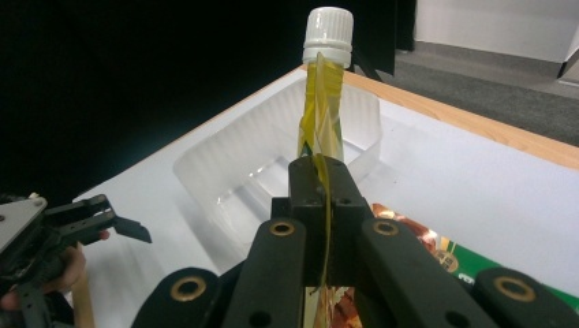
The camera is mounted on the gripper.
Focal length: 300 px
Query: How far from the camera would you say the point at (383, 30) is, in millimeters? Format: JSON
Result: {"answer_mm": 1375}
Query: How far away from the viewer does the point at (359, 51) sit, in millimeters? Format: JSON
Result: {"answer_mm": 1554}
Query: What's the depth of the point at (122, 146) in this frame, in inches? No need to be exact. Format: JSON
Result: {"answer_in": 49}
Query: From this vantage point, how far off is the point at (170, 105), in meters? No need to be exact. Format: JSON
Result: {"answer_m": 1.30}
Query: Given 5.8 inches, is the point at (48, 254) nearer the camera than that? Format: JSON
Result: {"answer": false}
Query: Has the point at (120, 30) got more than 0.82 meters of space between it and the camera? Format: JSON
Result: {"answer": true}
